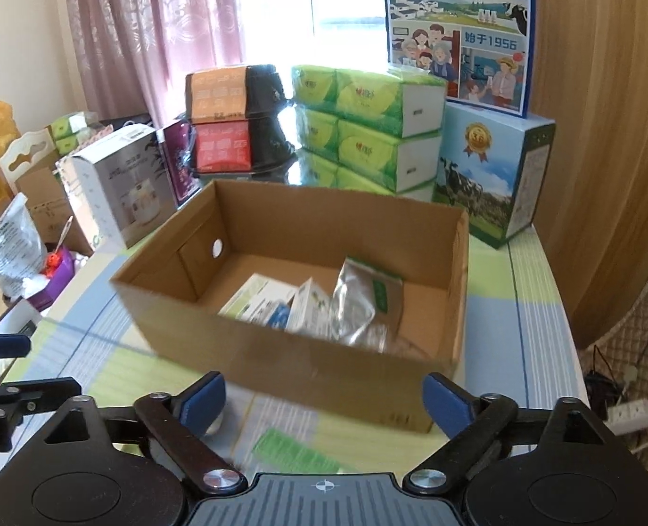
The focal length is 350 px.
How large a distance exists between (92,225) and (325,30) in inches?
50.66

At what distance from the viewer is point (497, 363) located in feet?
1.180

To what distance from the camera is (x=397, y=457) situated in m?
0.290

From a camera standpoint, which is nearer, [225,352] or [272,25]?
[225,352]

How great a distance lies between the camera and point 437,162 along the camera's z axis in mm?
502

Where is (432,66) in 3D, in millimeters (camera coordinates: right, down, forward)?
(162, -302, 459)

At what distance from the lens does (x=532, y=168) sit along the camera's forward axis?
0.448 metres

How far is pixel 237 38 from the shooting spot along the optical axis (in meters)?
1.220

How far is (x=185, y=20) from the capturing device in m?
1.184

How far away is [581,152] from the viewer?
0.525 metres

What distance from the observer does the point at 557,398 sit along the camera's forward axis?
1.026ft

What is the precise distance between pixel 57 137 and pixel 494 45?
62.01 inches

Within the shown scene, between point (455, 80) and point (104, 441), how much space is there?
56.1 cm

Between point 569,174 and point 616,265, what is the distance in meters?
0.306

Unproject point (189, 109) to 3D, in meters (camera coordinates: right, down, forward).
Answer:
(-0.227, -0.266, 0.529)

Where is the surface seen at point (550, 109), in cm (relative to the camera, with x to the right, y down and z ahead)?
(40.4, -28.8, 49.6)

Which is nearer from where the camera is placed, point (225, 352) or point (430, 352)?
point (225, 352)

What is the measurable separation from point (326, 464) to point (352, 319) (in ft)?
0.531

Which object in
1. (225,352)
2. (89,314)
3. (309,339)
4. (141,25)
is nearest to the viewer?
(309,339)

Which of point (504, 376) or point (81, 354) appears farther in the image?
point (81, 354)

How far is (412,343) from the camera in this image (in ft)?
1.281

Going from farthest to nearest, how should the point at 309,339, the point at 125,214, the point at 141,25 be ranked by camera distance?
the point at 141,25, the point at 125,214, the point at 309,339

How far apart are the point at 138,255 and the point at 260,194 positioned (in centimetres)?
17.6
